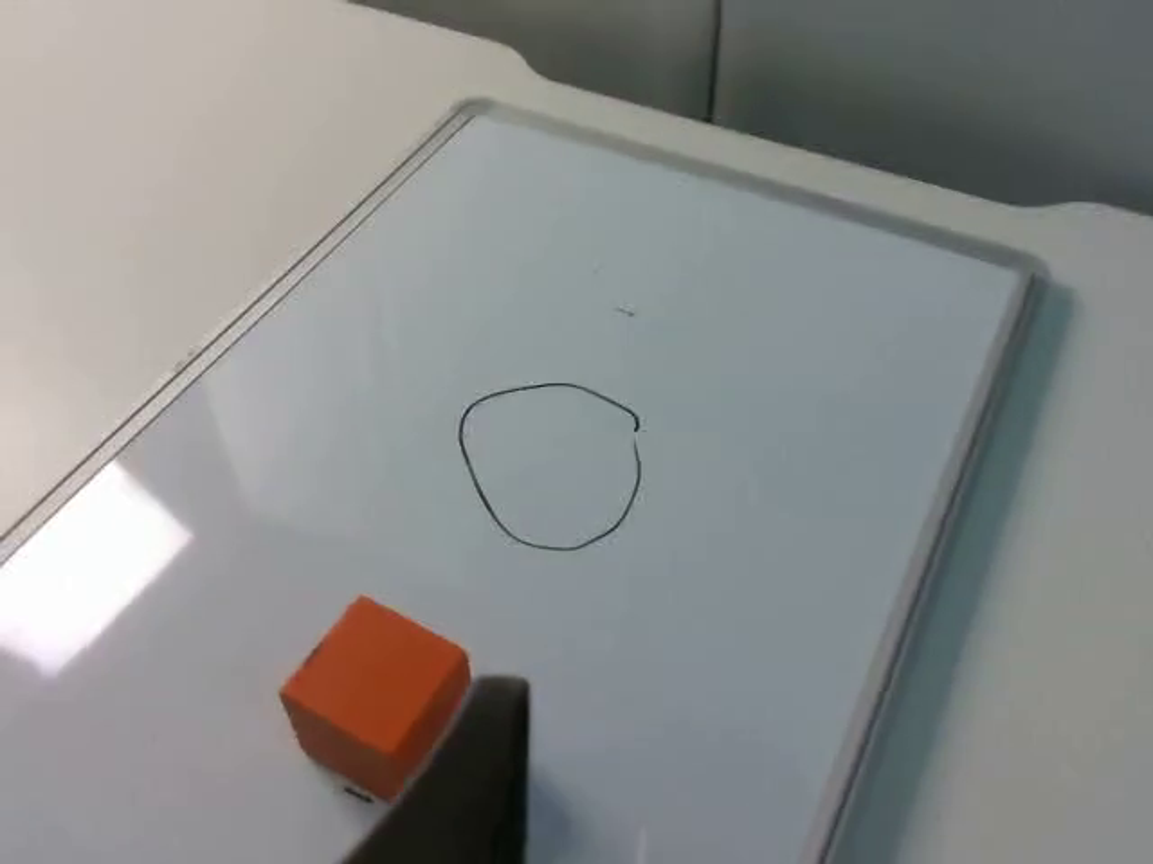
Input: The orange cube at (373, 686) and the circle at (548, 465): which of them is farther from the lens?
[a] the orange cube
[b] the circle
Output: b
Input: How wide should I open the fingers to get around the circle at (548, 465)?
[a] 36.0 cm
[b] 4.0 cm
[c] 8.4 cm
[d] 17.3 cm
Output: c
